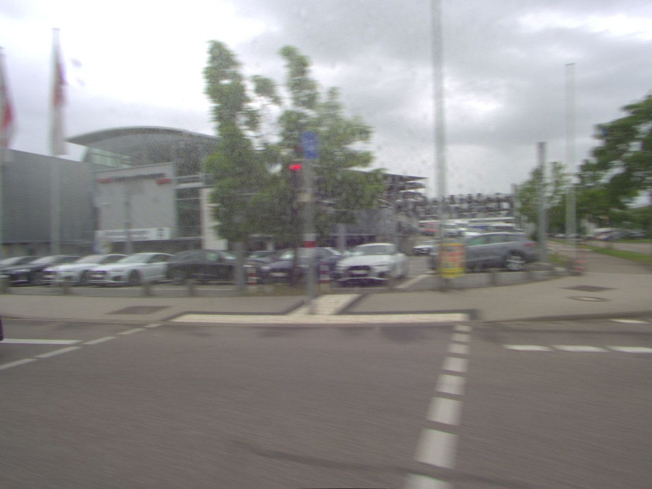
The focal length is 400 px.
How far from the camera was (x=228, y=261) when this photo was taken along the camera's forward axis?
1626 centimetres

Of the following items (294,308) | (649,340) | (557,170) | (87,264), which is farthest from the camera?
(557,170)

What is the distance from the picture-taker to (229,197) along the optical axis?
37.9ft

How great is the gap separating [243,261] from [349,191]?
4824 millimetres

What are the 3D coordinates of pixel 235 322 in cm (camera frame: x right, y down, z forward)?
(-184, 152, 822)

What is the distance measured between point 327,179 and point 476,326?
5.37 m

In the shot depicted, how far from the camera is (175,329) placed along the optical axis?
7.72 metres

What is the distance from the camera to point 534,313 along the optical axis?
756 centimetres

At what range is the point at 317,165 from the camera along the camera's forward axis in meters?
10.4

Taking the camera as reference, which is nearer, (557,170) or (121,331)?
(121,331)

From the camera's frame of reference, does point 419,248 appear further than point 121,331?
Yes

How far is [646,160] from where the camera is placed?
58.4ft

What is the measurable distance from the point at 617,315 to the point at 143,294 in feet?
41.2

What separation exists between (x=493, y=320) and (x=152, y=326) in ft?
21.7

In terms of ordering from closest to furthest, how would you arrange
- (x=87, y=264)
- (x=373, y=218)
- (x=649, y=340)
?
1. (x=649, y=340)
2. (x=87, y=264)
3. (x=373, y=218)

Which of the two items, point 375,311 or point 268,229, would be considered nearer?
point 375,311

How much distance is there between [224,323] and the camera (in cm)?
810

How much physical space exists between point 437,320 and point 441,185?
4.14m

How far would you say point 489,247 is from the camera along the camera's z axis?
1646 cm

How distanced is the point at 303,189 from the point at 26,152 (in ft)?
160

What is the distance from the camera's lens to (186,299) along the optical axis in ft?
36.6

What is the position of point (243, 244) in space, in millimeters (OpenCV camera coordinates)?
(-2774, 6, 13693)

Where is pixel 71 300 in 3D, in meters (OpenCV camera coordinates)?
(-7.37, 1.57, 11.91)
